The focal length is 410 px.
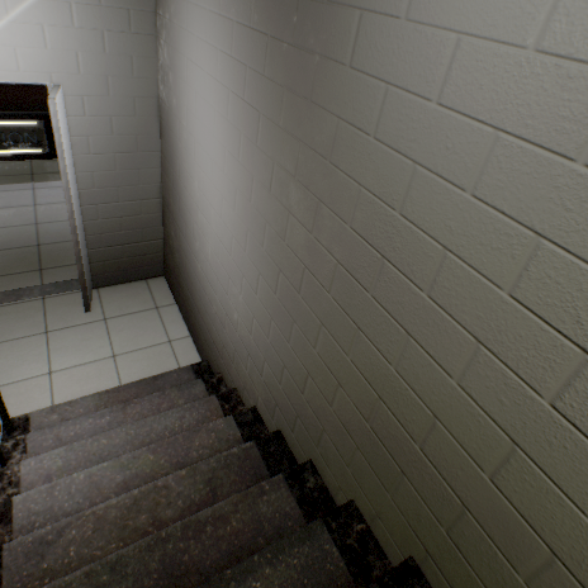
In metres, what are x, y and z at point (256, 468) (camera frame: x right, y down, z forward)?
(-0.20, 0.91, 2.28)

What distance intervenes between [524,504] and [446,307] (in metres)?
0.52

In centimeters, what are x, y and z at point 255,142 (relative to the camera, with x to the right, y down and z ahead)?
(-20, -77, 198)

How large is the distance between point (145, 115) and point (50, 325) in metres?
2.16

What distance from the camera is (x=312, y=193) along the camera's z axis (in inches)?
64.1

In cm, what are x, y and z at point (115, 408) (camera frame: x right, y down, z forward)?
(-127, 80, 299)

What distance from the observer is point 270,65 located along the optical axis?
1690mm

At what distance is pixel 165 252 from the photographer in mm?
4405

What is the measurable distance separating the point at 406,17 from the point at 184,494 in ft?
7.30

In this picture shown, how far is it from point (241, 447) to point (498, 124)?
2056 millimetres

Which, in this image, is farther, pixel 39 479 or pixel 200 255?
pixel 200 255

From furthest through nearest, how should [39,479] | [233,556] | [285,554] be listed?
[39,479] > [233,556] > [285,554]

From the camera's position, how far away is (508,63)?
84cm

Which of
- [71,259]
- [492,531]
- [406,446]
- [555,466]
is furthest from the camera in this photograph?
[71,259]

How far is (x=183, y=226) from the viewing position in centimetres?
353

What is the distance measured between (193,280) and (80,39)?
2.07 metres

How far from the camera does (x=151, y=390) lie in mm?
3348

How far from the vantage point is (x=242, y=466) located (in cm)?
228

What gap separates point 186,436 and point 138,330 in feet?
5.90

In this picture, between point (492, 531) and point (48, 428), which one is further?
point (48, 428)

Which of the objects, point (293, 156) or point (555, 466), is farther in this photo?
point (293, 156)

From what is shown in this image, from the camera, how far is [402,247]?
1256 millimetres

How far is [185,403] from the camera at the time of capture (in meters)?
3.11
